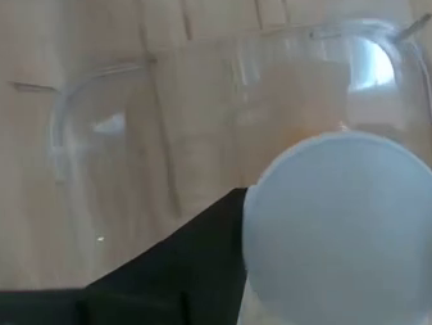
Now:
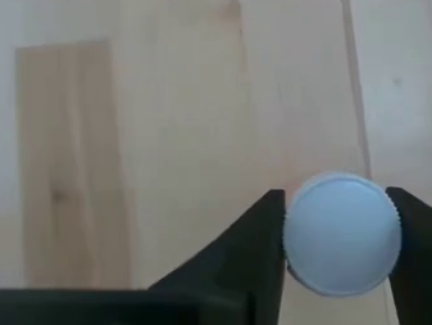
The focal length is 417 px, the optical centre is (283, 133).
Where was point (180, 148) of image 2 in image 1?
out of view
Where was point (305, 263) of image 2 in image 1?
moved
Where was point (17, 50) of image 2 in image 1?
out of view
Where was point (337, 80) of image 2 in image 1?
out of view
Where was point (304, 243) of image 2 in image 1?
moved
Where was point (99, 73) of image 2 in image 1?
out of view
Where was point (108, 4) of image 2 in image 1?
out of view
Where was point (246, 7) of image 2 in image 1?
out of view
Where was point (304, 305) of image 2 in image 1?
out of view
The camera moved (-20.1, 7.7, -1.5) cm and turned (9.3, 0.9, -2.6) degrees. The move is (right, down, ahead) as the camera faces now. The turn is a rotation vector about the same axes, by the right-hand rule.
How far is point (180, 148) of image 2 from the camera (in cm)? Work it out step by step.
Same point in image 1: out of view, so can't triangulate
Depth by eye ≈ 16.2 cm
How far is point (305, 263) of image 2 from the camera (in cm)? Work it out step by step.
Same point in image 1: it moved, so can't triangulate
Depth by eye ≈ 9.6 cm
